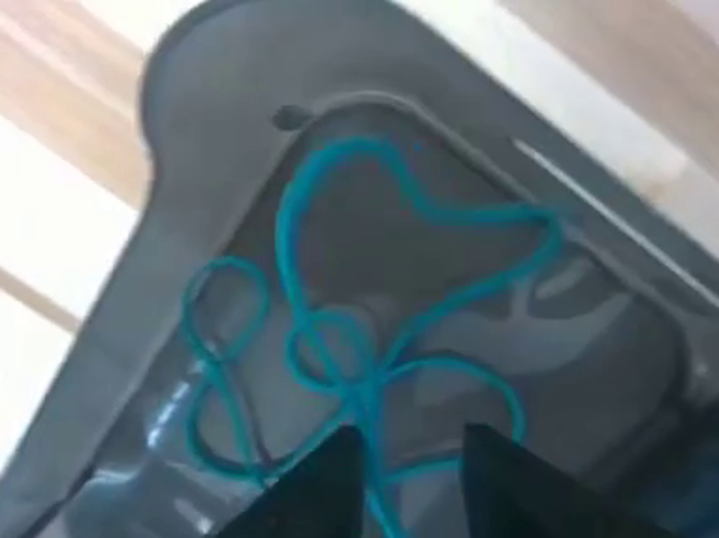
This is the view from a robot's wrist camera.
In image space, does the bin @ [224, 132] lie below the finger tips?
No.
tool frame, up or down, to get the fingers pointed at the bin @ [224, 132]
Up.
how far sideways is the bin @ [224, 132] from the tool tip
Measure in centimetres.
4.3 centimetres to the left.
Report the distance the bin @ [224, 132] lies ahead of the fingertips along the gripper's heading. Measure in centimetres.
Approximately 6.6 centimetres.
